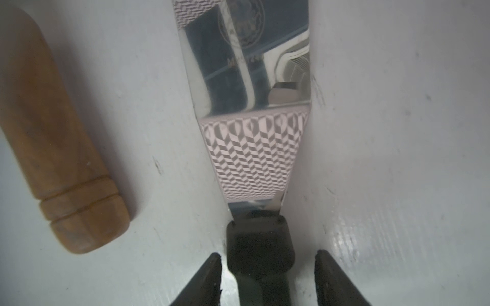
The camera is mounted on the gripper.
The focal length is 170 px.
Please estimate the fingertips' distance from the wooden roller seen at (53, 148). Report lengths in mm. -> 114
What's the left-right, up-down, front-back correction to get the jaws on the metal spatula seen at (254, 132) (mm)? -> left: 3, up: 61, forward: 17
